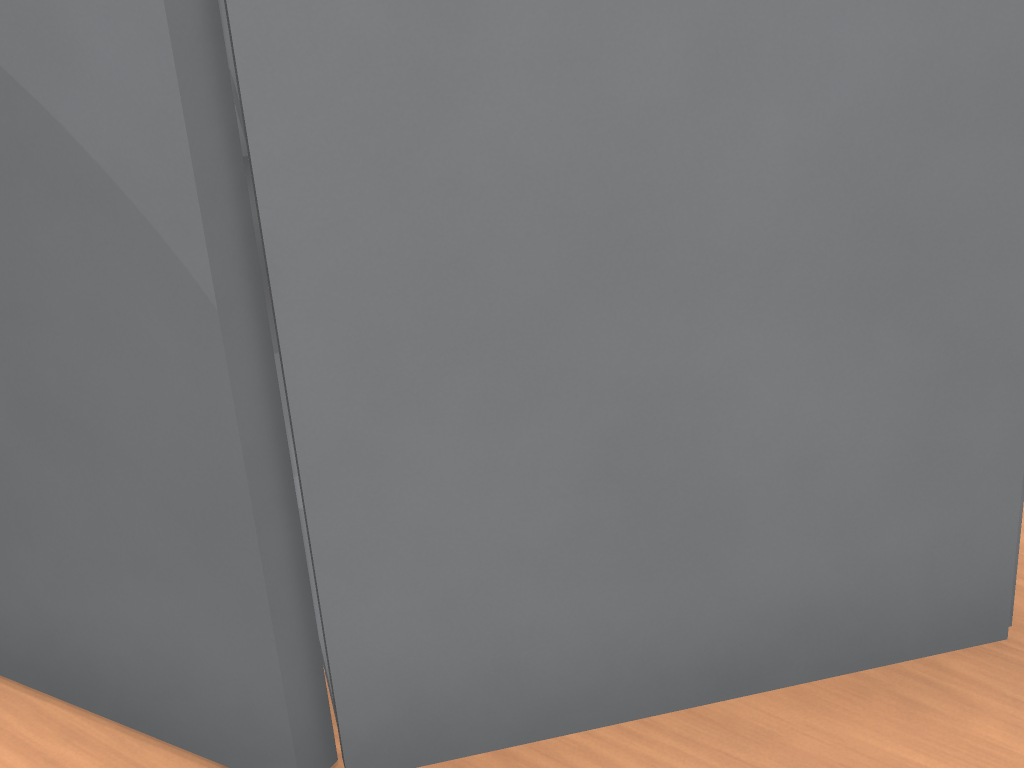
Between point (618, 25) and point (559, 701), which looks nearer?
point (618, 25)

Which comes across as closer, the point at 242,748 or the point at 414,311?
the point at 414,311

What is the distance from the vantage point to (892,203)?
359 mm

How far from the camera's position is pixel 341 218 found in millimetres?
331

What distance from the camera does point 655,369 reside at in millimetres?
364

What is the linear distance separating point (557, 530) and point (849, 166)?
102 millimetres

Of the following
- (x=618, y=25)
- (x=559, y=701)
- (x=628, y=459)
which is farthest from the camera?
(x=559, y=701)

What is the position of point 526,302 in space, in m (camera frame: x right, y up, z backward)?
(0.003, 0.017, -0.349)

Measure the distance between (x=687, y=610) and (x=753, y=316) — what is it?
7.7cm

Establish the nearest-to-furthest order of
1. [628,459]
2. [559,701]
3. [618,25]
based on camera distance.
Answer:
[618,25]
[628,459]
[559,701]

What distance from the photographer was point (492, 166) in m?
0.333

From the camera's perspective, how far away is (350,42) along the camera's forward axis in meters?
0.314

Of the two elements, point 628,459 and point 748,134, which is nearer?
point 748,134

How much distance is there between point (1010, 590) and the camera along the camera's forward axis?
0.419 m

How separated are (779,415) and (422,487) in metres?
0.082

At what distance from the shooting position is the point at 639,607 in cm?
39.4

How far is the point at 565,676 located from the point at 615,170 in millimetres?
127

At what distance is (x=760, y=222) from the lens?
0.353m

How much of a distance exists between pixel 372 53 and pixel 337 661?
0.141 meters

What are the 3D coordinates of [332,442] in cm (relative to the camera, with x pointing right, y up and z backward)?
(-3.8, -1.2, -35.4)

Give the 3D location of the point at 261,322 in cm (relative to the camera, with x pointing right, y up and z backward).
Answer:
(-5.1, 1.2, -34.1)

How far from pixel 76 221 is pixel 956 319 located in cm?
19.1

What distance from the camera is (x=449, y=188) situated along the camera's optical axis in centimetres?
33.3
